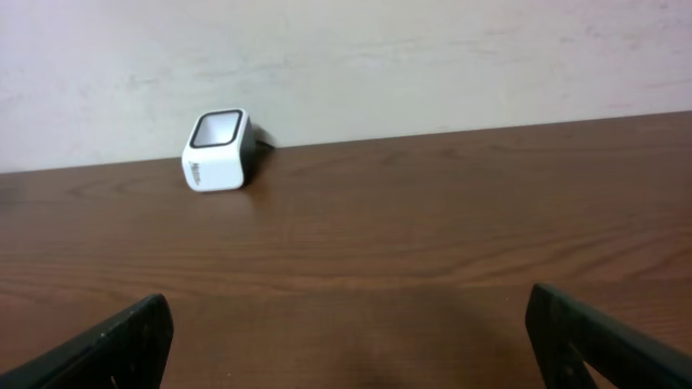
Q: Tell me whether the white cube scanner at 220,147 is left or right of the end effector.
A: Left, as far as I can tell.
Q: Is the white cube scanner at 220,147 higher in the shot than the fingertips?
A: Yes.
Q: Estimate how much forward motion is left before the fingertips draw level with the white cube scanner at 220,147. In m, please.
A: Looks like 0.390 m.
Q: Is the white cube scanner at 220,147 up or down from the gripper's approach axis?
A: It's down.
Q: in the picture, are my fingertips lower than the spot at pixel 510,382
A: No.
